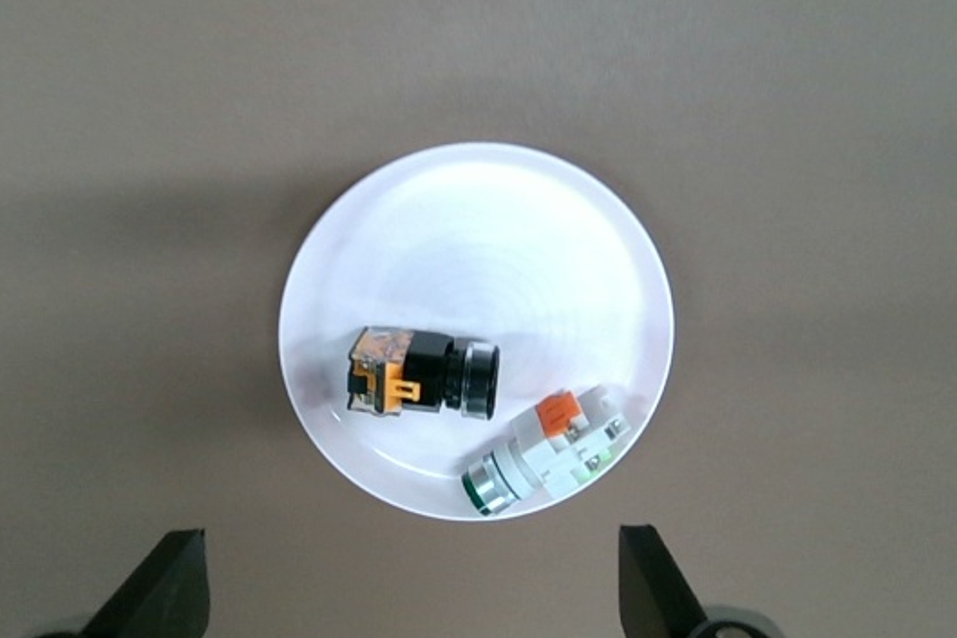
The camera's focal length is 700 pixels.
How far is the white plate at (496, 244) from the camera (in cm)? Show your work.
True span ≈ 18.3 cm
Edge pixels: (314, 442), (634, 218)
Span in pixels = √((634 − 314)² + (442 − 218)²) = 391 px
Depth = focal length × true span / span in pixels = 700 × 18.3 / 391 = 32.8 cm
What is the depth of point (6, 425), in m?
0.345
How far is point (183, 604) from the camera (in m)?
0.137
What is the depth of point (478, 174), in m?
0.321
